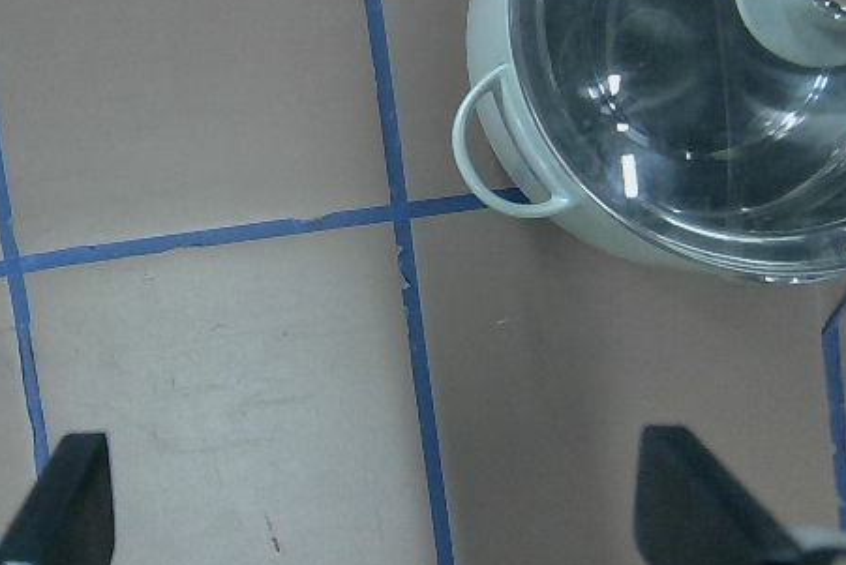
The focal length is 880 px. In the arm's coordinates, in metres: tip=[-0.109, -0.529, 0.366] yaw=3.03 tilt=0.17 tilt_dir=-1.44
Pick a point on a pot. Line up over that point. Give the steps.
Pot: at (679, 36)
Going straight down, the gripper lands at: (369, 279)
Error right in the image ≈ 0.159 m
Error up in the image ≈ 0.128 m
Image right, in the arm's axes = (cos(yaw), sin(yaw)) = (cos(3.03), sin(3.03)) = (-0.994, 0.111)
Image up, in the arm's axes = (-sin(yaw), cos(yaw)) = (-0.111, -0.994)
Move = error right * image right + error up * image up = 0.159 * (-0.994, 0.111) + 0.128 * (-0.111, -0.994) = (-0.172, -0.110) m
Goal = tip + move = (-0.109, -0.529) + (-0.172, -0.110) = (-0.281, -0.639) m
Length of the move = sqrt((-0.172)^2 + (-0.110)^2) = 0.204 m
Lined up already (within 0.02 m)? 0.204 >= 0.02, so no
